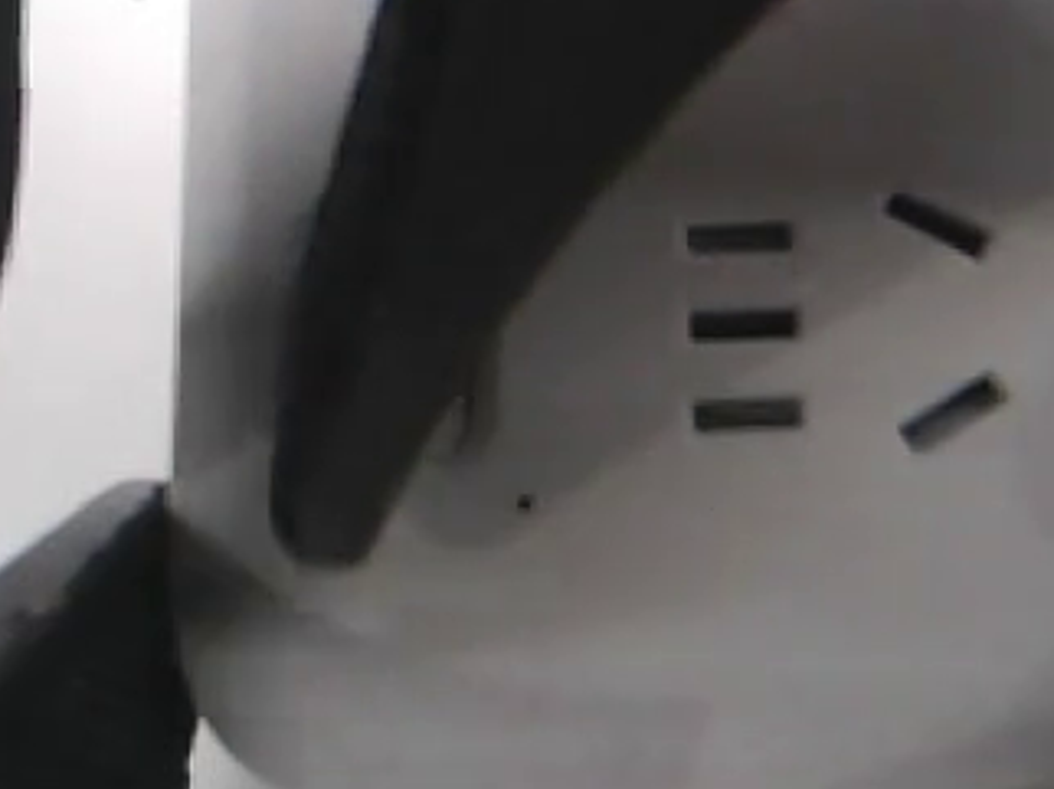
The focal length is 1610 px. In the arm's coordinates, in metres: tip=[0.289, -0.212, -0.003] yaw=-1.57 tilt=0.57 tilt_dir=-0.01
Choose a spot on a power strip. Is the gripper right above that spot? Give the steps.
Power strip: at (695, 630)
Going straight down, the gripper lands at: (677, 655)
Offset right in the image ≈ 0.001 m
Offset up in the image ≈ 0.003 m
Image right, in the arm's axes = (cos(yaw), sin(yaw)) = (cos(-1.57), sin(-1.57)) = (0.001, -1.000)
Image up, in the arm's axes = (-sin(yaw), cos(yaw)) = (1.000, 0.001)
Move = offset right · image right + offset up · image up = 0.001 · (0.001, -1.000) + 0.003 · (1.000, 0.001) = (0.003, -0.001) m
New position = tip + move = (0.289, -0.212) + (0.003, -0.001) = (0.292, -0.213) m
Distance to move = √(0.003² + (-0.001)²) = 0.003 m
Lined up (within 0.02 m)? 0.003 < 0.02, so yes
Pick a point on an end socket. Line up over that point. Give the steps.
End socket: at (810, 315)
Going straight down, the gripper lands at: (677, 655)
Offset right in the image ≈ 0.009 m
Offset up in the image ≈ 0.024 m
Image right, in the arm's axes = (cos(yaw), sin(yaw)) = (cos(-1.57), sin(-1.57)) = (0.001, -1.000)
Image up, in the arm's axes = (-sin(yaw), cos(yaw)) = (1.000, 0.001)
Move = offset right · image right + offset up · image up = 0.009 · (0.001, -1.000) + 0.024 · (1.000, 0.001) = (0.024, -0.009) m
New position = tip + move = (0.289, -0.212) + (0.024, -0.009) = (0.313, -0.221) m
Distance to move = √(0.024² + (-0.009)²) = 0.026 m
Already lined up (within 0.02 m)? 0.026 ≥ 0.02, so no
